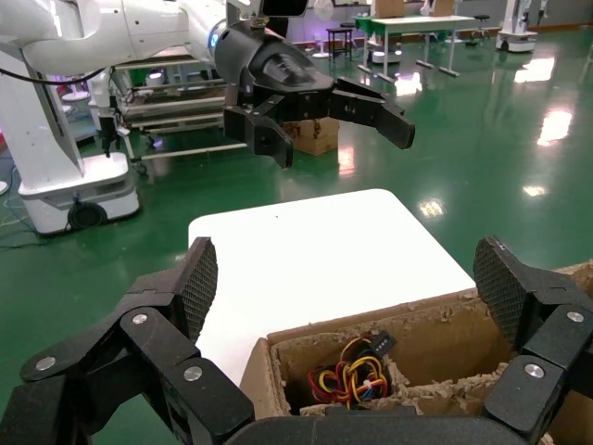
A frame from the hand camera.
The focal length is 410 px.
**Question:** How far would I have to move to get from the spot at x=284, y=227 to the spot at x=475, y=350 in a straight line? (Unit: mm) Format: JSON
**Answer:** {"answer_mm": 648}

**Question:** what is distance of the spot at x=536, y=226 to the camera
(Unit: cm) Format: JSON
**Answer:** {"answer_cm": 208.3}

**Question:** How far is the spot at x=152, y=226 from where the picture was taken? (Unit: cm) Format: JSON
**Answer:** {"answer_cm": 252.3}

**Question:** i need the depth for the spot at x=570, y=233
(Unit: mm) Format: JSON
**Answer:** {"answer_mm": 2010}

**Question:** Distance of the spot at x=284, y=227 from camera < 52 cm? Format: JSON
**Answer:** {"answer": false}

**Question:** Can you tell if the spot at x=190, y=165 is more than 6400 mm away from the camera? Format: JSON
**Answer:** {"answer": false}

